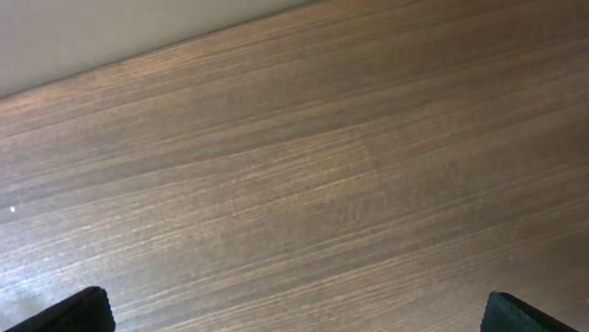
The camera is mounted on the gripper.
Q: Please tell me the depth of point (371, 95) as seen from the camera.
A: 35.2 cm
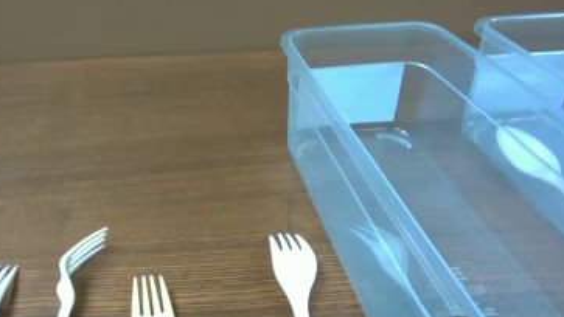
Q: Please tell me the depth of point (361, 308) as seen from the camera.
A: 31.3 cm
